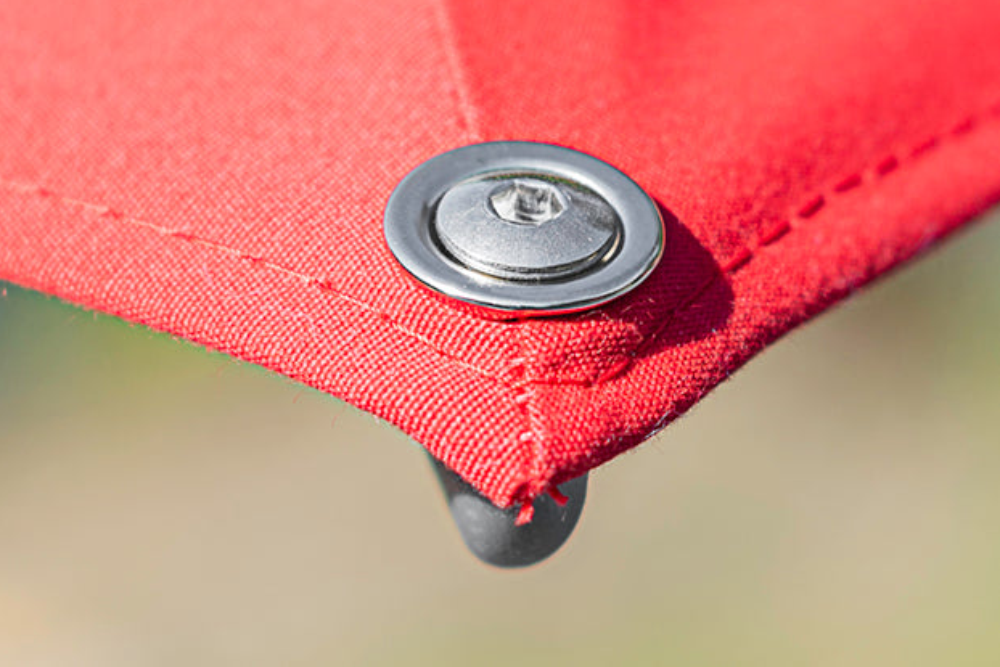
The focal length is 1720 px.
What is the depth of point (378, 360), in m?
0.140
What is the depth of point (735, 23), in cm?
18.7
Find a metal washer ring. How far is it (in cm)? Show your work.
Pixel: (521, 293)
Endpoints: (383, 219), (663, 241)
Apparent size = √((663 - 383)² + (241 - 219)²) = 281 px
True size ≈ 2.3 cm
Distance from the camera = focal length · true size / apparent size = 1720 · 2.3 / 281 = 14.1 cm
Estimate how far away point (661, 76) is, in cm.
17.5
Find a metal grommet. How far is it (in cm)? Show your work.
Pixel: (524, 229)
Endpoints: (383, 219), (663, 238)
Apparent size = √((663 - 383)² + (238 - 219)²) = 281 px
True size ≈ 2.3 cm
Distance from the camera = focal length · true size / apparent size = 1720 · 2.3 / 281 = 14.1 cm
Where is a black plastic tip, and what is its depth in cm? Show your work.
Pixel: (500, 523)
Endpoints: (450, 513), (573, 529)
Apparent size = √((573 - 450)² + (529 - 513)²) = 124 px
True size ≈ 1.0 cm
Distance from the camera = focal length · true size / apparent size = 1720 · 1.0 / 124 = 13.9 cm
